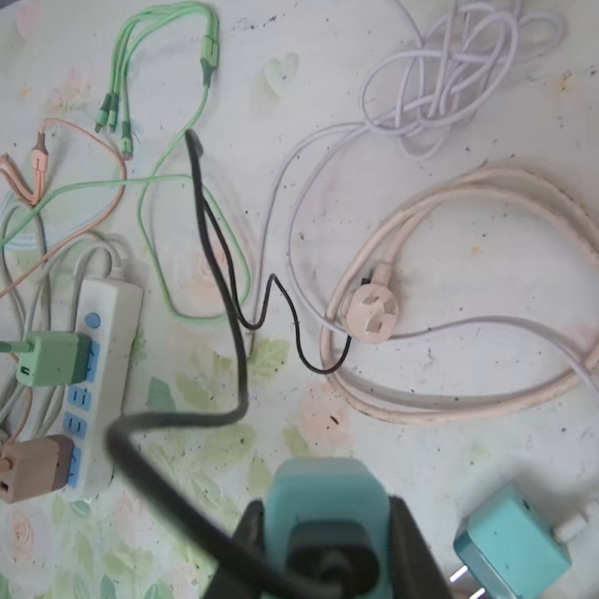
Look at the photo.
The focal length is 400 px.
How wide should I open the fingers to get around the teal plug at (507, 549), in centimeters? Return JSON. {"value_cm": 4.7}
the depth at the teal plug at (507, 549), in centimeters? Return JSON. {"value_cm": 21.1}
